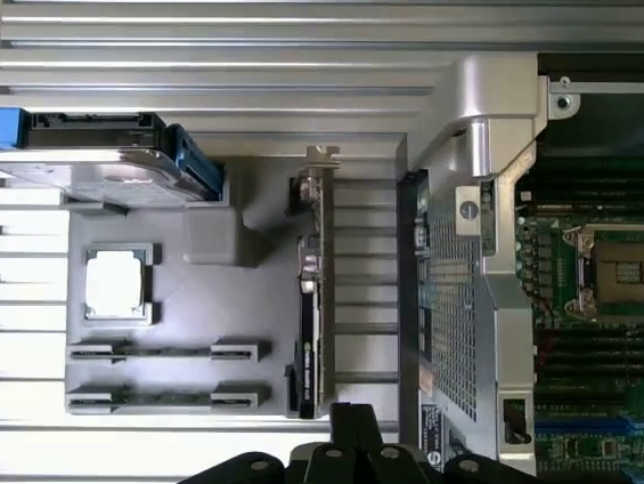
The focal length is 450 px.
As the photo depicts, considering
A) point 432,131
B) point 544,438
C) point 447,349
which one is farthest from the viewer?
point 544,438

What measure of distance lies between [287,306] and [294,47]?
0.728 feet

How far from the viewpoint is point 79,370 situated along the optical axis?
0.356 meters

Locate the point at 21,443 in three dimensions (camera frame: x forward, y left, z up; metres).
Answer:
(0.357, 0.246, -0.165)

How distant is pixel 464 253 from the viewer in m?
0.245

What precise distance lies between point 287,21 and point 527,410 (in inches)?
13.82

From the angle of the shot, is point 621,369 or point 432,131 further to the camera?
point 621,369

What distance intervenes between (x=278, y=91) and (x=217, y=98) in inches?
2.09

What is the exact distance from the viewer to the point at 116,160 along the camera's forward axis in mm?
225

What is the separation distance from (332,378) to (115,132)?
0.240 m

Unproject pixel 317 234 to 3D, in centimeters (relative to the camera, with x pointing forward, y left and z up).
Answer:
(29.5, 0.3, 0.5)

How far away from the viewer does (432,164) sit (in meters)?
0.301

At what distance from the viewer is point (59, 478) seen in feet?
1.166

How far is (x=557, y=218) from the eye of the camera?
0.357m

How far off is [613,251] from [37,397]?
0.481 metres

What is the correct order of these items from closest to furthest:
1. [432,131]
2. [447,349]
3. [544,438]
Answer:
1. [432,131]
2. [447,349]
3. [544,438]

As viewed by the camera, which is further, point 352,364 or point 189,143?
point 352,364

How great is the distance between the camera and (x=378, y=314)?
0.369m

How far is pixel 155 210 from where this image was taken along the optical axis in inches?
14.47

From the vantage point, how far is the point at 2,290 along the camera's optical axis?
0.368m

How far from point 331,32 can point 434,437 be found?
13.59 inches

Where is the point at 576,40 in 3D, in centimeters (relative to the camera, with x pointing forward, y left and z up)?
(38.8, -21.9, 17.4)

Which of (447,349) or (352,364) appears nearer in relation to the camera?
(447,349)
